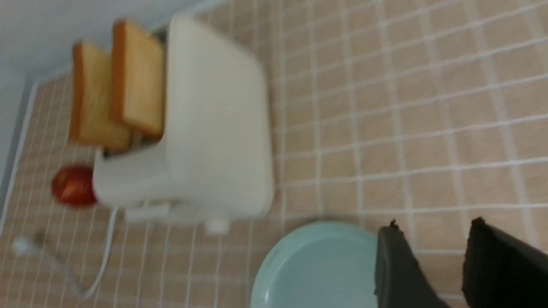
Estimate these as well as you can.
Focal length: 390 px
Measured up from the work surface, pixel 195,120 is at 149 millimeters.
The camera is 381 millimeters above the work surface.
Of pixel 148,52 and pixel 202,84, pixel 202,84 is lower.
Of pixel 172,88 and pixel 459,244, pixel 172,88 is higher.
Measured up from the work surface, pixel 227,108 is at 104 millimeters.
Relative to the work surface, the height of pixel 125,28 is 214 millimeters.
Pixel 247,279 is 0 millimeters above the work surface.
